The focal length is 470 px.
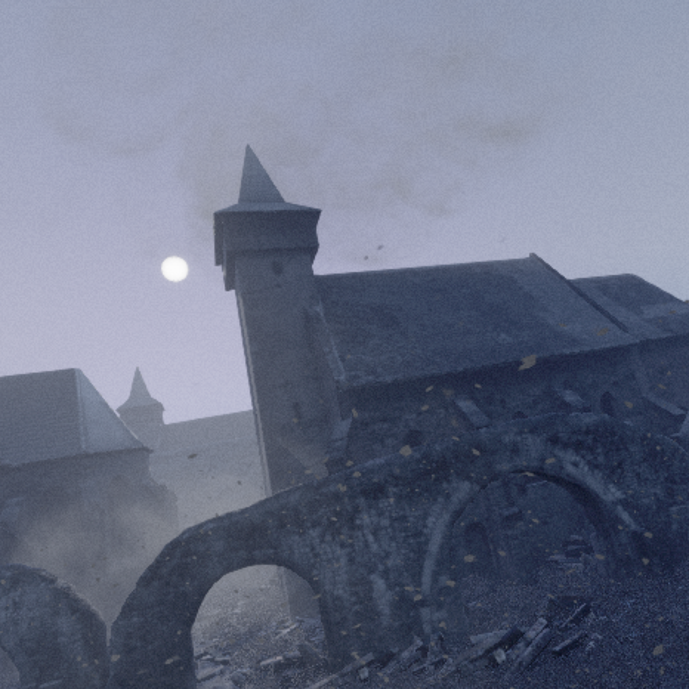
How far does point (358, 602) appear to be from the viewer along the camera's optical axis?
10713 millimetres

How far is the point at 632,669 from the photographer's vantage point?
7481mm

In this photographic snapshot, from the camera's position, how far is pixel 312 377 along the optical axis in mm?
18641

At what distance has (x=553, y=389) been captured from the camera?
17895mm

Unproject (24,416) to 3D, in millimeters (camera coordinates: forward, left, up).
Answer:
(22667, 14549, -3306)

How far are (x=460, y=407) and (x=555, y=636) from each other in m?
8.05

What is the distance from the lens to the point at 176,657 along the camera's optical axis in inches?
393

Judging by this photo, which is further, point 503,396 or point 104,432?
point 104,432

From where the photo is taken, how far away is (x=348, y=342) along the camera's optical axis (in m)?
18.1

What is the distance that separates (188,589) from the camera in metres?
10.3

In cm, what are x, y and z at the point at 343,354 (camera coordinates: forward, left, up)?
(1746, -3, -37)

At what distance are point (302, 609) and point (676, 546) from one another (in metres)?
11.6

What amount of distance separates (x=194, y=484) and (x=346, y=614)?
1189 inches

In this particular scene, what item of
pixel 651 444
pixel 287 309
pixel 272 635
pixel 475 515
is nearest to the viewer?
pixel 651 444

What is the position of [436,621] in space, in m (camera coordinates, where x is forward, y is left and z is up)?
(10.88, -2.19, -6.51)

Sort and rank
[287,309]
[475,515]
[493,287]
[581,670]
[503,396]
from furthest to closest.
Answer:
[493,287] > [287,309] > [503,396] > [475,515] > [581,670]

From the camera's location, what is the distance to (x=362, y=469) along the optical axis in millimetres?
11820

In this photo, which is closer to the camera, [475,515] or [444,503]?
[444,503]

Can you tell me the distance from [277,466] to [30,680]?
852cm

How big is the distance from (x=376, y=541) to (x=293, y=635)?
497 centimetres

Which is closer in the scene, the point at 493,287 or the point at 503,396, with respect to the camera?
the point at 503,396

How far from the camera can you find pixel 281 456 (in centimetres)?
1745

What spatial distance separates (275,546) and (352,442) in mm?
5007
